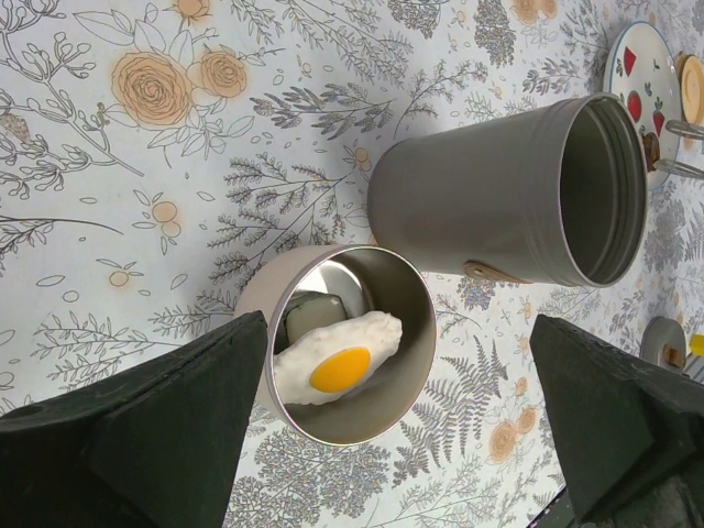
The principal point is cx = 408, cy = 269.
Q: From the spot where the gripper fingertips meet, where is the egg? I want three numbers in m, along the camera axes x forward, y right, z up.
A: [0.124, -0.040, -0.032]
